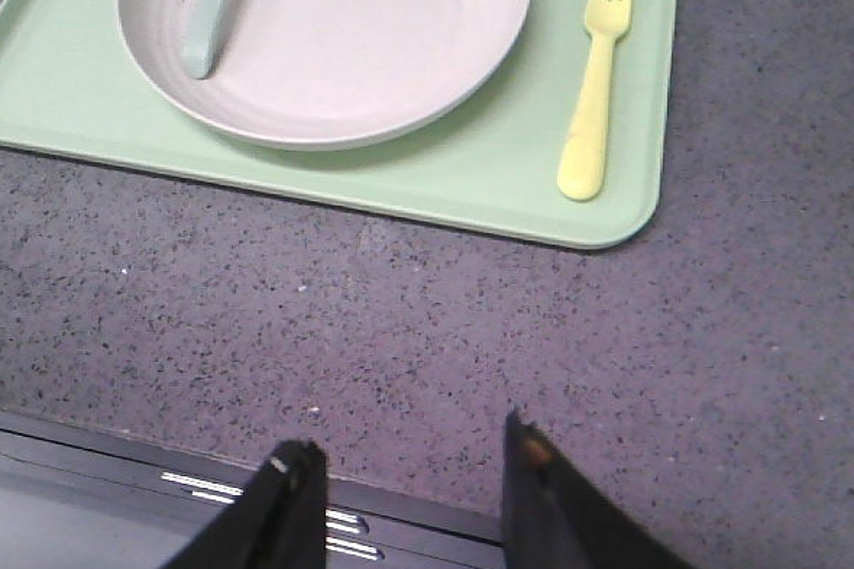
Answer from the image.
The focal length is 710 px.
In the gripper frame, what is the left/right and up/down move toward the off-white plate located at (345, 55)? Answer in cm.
3.4 cm left, 5.5 cm up.
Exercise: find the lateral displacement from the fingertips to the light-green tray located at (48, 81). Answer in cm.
19.9 cm left.
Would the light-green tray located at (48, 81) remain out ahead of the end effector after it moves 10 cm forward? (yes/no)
Yes.
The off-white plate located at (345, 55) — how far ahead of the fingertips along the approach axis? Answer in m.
Roughly 0.324 m.
